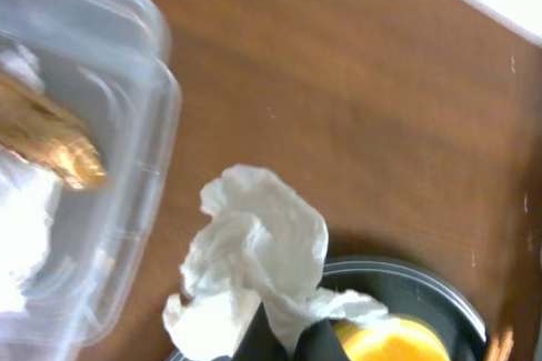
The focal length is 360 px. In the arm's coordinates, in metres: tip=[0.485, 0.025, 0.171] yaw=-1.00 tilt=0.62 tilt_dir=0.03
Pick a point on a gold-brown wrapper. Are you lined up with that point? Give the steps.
Gold-brown wrapper: at (10, 114)
Where the gripper would land, going straight down: (207, 237)
Error right in the picture: about -0.114 m
Error up in the picture: about 0.072 m
Picture right, in the arm's axes = (cos(yaw), sin(yaw)) = (cos(-1.00), sin(-1.00)) = (0.540, -0.841)
Picture up, in the arm's axes = (-sin(yaw), cos(yaw)) = (0.841, 0.540)
Move = error right * picture right + error up * picture up = -0.114 * (0.540, -0.841) + 0.072 * (0.841, 0.540) = (-0.001, 0.135) m
Goal = tip + move = (0.485, 0.025) + (-0.001, 0.135) = (0.484, 0.160) m
Distance to move = sqrt((-0.001)^2 + 0.135^2) = 0.135 m
Lined up (within 0.02 m)? 0.135 >= 0.02, so no
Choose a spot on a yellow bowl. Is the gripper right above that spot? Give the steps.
Yellow bowl: at (398, 348)
Where the gripper would land, going straight down: (207, 237)
Error right in the picture: about 0.138 m
Error up in the picture: about -0.083 m
Picture right, in the arm's axes = (cos(yaw), sin(yaw)) = (cos(-1.00), sin(-1.00)) = (0.540, -0.841)
Picture up, in the arm's axes = (-sin(yaw), cos(yaw)) = (0.841, 0.540)
Move = error right * picture right + error up * picture up = 0.138 * (0.540, -0.841) + (-0.083) * (0.841, 0.540) = (0.005, -0.161) m
Goal = tip + move = (0.485, 0.025) + (0.005, -0.161) = (0.490, -0.136) m
Distance to move = sqrt(0.005^2 + (-0.161)^2) = 0.161 m
Lined up (within 0.02 m)? 0.161 >= 0.02, so no
